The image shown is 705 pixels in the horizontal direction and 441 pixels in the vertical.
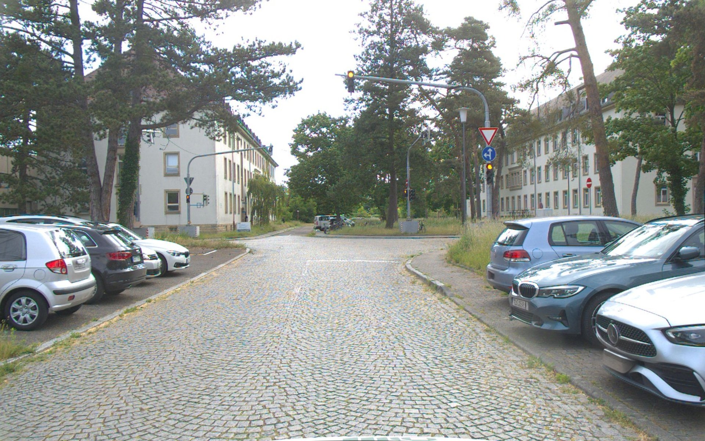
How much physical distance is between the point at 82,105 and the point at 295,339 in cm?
2559

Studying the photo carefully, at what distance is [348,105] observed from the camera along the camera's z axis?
54080mm

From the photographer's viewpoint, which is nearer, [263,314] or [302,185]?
[263,314]

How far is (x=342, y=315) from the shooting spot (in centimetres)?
930

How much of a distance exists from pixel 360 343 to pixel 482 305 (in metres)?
3.81

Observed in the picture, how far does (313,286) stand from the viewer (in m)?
13.6

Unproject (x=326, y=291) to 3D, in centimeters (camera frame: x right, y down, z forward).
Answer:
(-67, 152, 1259)

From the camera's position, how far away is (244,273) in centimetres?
1751

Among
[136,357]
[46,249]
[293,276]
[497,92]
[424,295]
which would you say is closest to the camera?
[136,357]

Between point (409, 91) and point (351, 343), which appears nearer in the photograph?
point (351, 343)

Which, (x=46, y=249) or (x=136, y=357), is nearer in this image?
(x=136, y=357)

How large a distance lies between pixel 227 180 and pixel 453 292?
5381 centimetres

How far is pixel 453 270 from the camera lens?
15.8m

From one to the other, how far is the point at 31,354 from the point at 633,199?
1951 inches

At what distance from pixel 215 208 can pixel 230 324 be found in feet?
163

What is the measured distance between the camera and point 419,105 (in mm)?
54870

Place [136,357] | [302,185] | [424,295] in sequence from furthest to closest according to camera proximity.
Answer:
[302,185] > [424,295] > [136,357]

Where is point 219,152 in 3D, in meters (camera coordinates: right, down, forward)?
(-13.80, -6.07, 58.92)

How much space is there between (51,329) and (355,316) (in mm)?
4660

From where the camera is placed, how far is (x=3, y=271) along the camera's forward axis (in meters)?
8.50

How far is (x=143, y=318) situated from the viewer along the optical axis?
10.1m

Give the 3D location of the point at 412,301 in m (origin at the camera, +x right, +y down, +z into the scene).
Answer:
(1.02, 1.51, 11.04)

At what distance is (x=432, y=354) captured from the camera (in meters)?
6.86
